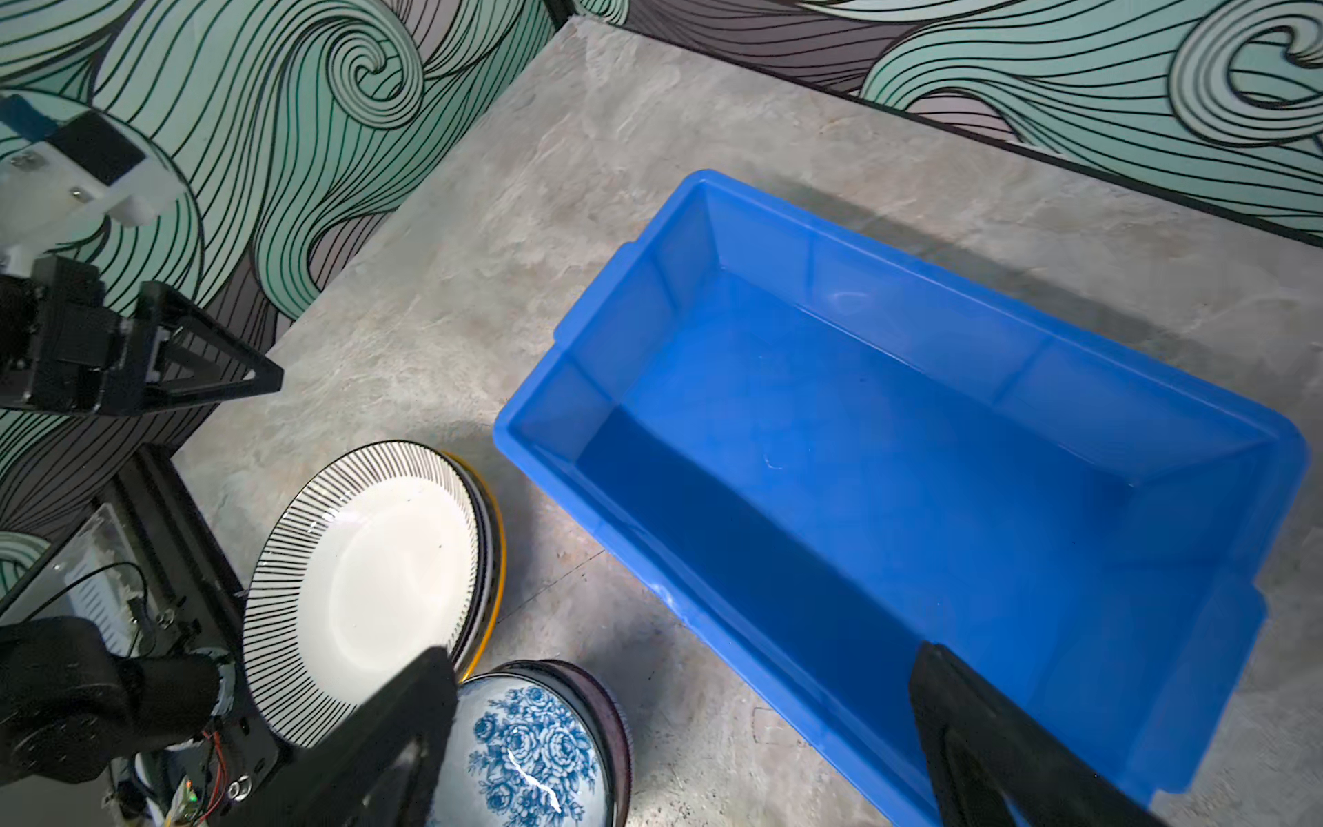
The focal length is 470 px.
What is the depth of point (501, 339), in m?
0.467
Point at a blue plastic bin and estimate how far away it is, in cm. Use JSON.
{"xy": [870, 463], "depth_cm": 33.6}
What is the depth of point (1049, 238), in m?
0.371
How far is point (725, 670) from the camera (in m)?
0.319
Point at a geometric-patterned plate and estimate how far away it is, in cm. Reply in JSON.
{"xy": [379, 573], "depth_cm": 40.0}
